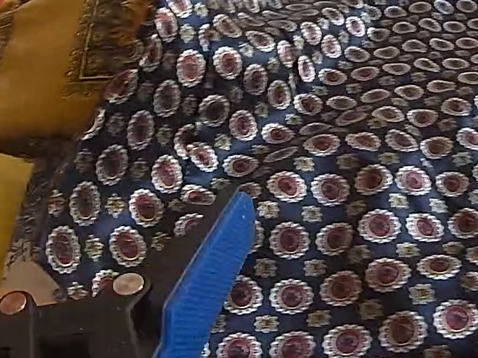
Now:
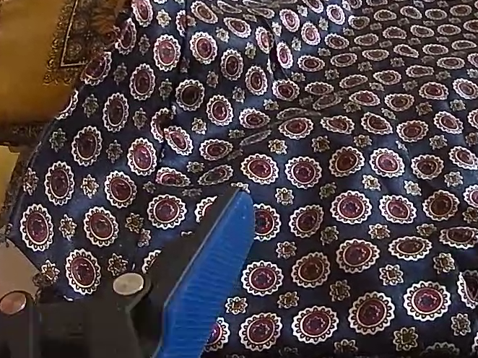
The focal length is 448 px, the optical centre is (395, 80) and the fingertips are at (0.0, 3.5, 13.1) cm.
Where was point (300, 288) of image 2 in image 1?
[330, 306]
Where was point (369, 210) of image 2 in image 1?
[397, 229]
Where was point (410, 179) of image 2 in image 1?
[436, 196]
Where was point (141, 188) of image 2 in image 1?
[167, 207]
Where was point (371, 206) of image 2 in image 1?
[399, 225]
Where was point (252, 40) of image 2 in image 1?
[275, 55]
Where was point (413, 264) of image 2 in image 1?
[442, 283]
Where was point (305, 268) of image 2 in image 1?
[334, 286]
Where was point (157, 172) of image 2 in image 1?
[183, 189]
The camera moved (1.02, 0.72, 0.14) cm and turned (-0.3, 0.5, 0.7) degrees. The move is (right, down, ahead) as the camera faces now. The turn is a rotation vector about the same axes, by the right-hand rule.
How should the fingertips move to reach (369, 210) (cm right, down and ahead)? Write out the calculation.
Same point in image 1: (397, 229)
Lens distortion: small
Without the rotation = (397, 229) rotated by (0.3, -0.5, -0.7) degrees = (395, 226)
Disparity in x = 395 - 369 = 26 px
Pixels from centre = 395 - 395 = 0 px
Depth = (focal length · move right - pixels from centre · move ahead) / disparity = (448 · 1.02 - 0 · 0.14) / 26 = (456.96 - 0) / 26 = 456.96 / 26 = 17.6 cm
Right of the camera ≈ -1.1 cm
Down from the camera ≈ 5.3 cm
From the fingertips = (right, down, depth) - fingertips = (-1.1, 5.3, 17.6) - (0.0, 3.5, 13.1) = (-1.1, 1.8, 4.5) cm
Would the fingertips close on that exact spot? no
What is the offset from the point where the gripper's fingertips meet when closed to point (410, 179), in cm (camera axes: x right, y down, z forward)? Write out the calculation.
Same point in image 1: (436, 196)
Lens distortion: small
Without the rotation = (436, 196) rotated by (0.3, -0.5, -0.7) degrees = (433, 193)
Disparity in x = 433 - 410 = 23 px
Pixels from centre = 433 - 395 = 38 px
Depth = (focal length · move right - pixels from centre · move ahead) / disparity = (448 · 1.02 - 38 · 0.14) / 23 = (456.96 - 5.32) / 23 = 451.64 / 23 = 19.6 cm
Right of the camera = (x - centre x) · depth / focal length = (410 - 395) · 19.6 / 448 = 0.7 cm
Down from the camera = (y - centre y) · depth / focal length = (179 - 80) · 19.6 / 448 = 4.3 cm
From the fingertips = (right, down, depth) - fingertips = (0.7, 4.3, 19.6) - (0.0, 3.5, 13.1) = (0.7, 0.8, 6.5) cm
Would the fingertips close on that exact spot? no
